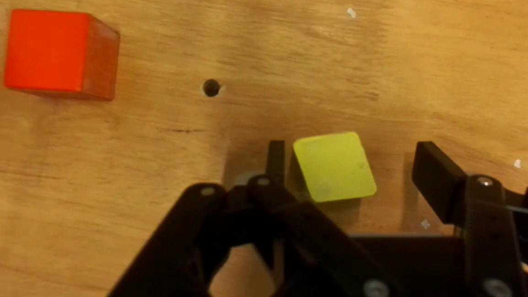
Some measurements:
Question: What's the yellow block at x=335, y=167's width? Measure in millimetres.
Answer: 36 mm

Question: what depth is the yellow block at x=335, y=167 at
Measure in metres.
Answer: 0.183 m

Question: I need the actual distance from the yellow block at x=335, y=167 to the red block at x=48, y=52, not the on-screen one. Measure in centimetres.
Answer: 16.0 cm

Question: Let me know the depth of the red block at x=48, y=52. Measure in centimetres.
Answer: 17.2 cm

